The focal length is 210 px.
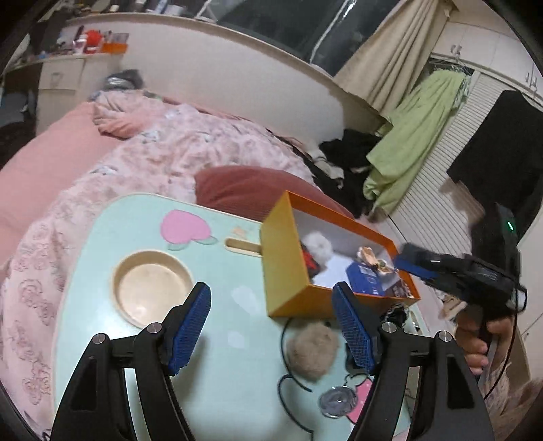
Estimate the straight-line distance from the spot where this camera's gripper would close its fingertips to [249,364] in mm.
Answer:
85

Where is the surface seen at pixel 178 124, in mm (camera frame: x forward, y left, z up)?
(570, 292, 331)

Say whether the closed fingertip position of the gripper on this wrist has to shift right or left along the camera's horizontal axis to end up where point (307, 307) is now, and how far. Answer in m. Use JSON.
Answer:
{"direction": "right", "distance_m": 0.036}

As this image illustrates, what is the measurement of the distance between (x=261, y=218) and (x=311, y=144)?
1.21 metres

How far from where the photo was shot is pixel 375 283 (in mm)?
298

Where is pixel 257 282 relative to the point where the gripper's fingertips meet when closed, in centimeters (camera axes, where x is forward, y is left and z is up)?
(9.0, 1.4, -2.1)

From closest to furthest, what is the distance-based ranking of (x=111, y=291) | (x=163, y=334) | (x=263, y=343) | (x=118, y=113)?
(x=163, y=334) < (x=111, y=291) < (x=263, y=343) < (x=118, y=113)

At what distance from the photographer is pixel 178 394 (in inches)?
4.22

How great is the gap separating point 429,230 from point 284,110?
107.9 cm

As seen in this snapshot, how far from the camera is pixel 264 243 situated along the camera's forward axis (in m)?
0.25

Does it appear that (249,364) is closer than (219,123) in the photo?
Yes

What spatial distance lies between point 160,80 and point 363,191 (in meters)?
1.34

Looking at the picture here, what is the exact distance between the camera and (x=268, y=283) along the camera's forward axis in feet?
0.70

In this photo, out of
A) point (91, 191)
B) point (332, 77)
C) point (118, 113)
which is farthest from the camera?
point (332, 77)

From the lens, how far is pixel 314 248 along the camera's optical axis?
26.7 centimetres

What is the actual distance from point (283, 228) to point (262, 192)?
4.16 inches

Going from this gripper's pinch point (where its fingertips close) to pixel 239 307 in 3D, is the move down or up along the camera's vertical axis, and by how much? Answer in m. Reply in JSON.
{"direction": "down", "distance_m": 0.039}

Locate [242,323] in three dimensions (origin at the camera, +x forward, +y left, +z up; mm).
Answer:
(180, 26, -86)

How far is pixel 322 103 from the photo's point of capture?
1.16 meters

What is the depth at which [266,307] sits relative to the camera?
203mm

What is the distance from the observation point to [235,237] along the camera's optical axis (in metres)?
0.25

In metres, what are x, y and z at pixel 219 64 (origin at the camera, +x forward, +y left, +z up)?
(0.896, 0.283, 0.914)

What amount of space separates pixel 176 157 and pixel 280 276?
0.51 meters

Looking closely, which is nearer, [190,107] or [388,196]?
[190,107]

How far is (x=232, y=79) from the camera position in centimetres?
97.5

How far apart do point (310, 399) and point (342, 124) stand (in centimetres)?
149.3
